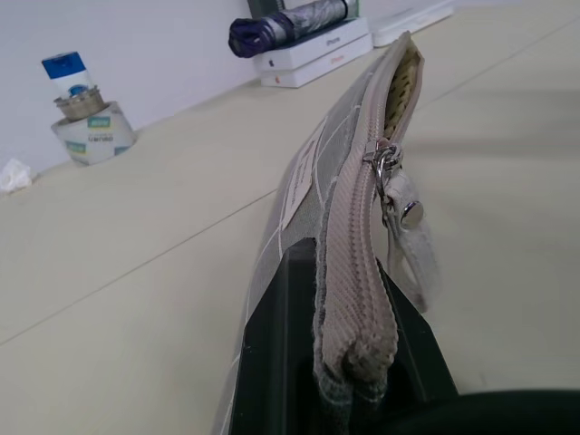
How far does the spot at x=247, y=182 sit from the spot at x=137, y=282 in centimetres? Reply in plain English. ~12.7 cm
How much extra distance from the camera does the spot at x=348, y=44 have compared with the spot at x=346, y=349 in centimetres? Reply in plain English. The spot at x=348, y=44 is 48.5 cm farther back.
What's the distance from my viewpoint to the spot at x=137, y=282 in centimetres? Reply in plain English. Looks like 23.5 cm.
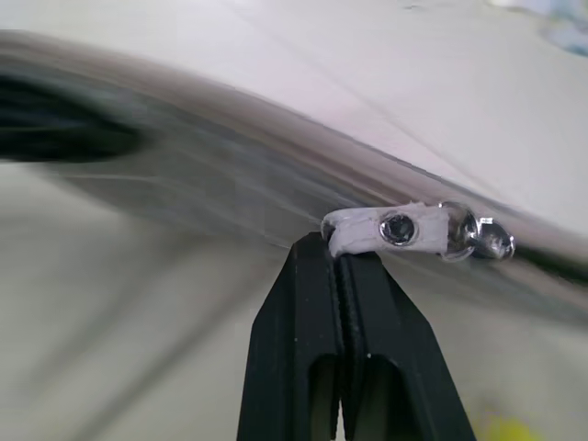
How far does the spot at x=246, y=122 sit from the spot at x=313, y=254 in centimetres? Reply in plain English. ~3.2 cm
What's the distance from my viewpoint to the spot at x=153, y=373 in centimetres? Reply in plain English. Looks like 14.5 cm.
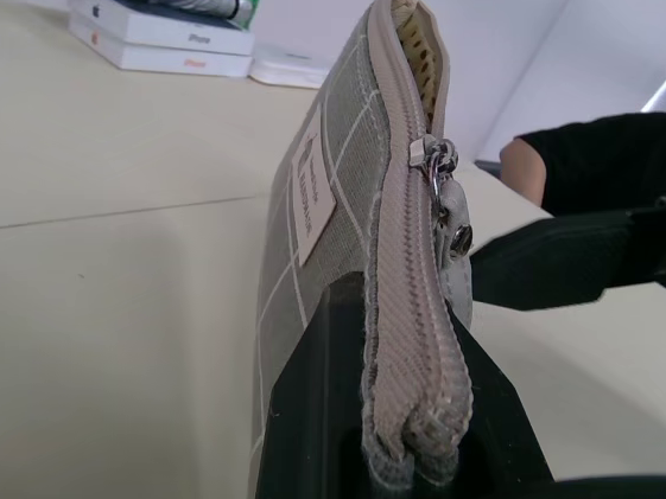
How far does the spot at x=169, y=249 sit from the spot at x=436, y=91 in centimetres? Reply in plain English. ~18.0 cm
What's the distance from my viewpoint to the spot at x=141, y=338 in centimetres? Reply in plain English. Looks like 19.4 cm.
